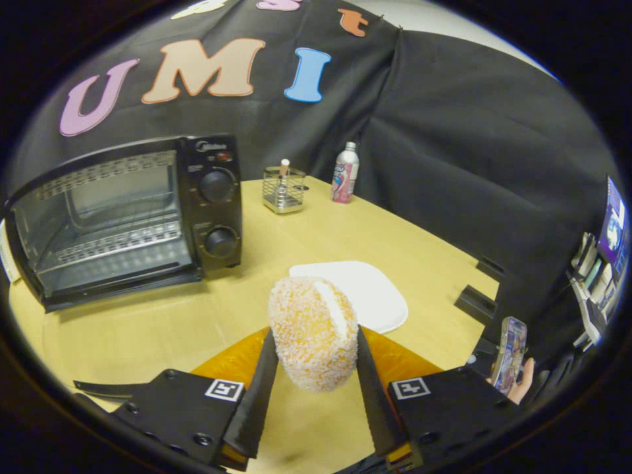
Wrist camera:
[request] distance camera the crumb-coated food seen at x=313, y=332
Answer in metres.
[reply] approx. 0.104 m
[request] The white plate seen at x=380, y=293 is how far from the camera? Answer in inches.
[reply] approx. 10.7 in
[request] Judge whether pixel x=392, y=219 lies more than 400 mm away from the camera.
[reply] yep
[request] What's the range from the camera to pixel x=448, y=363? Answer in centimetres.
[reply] approx. 16.8 cm
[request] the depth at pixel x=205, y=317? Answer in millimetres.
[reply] approx. 202 mm
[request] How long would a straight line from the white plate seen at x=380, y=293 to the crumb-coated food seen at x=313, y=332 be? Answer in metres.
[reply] approx. 0.193 m
